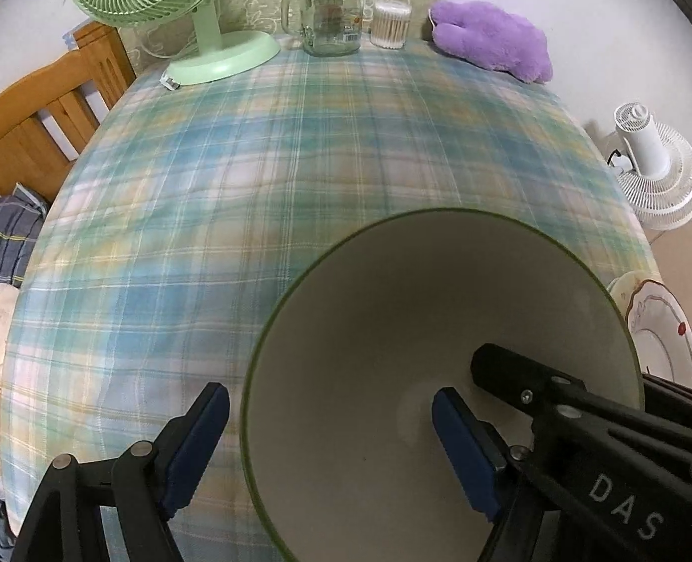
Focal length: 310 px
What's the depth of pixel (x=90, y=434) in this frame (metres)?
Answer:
I'd estimate 0.130 m.
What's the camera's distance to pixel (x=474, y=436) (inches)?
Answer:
The camera is 3.0 in from pixel (x=474, y=436).
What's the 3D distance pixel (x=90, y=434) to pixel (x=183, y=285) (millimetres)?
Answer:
About 126 mm, straight-line.
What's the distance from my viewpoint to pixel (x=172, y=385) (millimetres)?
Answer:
153 mm, roughly.
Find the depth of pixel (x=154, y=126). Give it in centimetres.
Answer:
26.1 cm.
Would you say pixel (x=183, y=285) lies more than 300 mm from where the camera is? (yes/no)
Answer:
No
